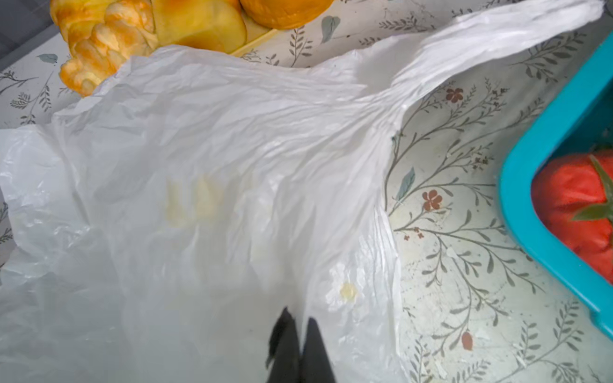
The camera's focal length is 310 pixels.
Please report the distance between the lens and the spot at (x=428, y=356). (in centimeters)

approximately 23.6 centimeters

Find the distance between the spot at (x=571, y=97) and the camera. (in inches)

approximately 6.1 inches

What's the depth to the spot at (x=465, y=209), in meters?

approximately 0.251 meters

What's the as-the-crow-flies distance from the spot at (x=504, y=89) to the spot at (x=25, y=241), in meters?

approximately 0.389 meters

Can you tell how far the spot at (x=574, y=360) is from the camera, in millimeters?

approximately 223 millimeters

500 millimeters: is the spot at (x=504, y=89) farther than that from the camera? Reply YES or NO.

NO

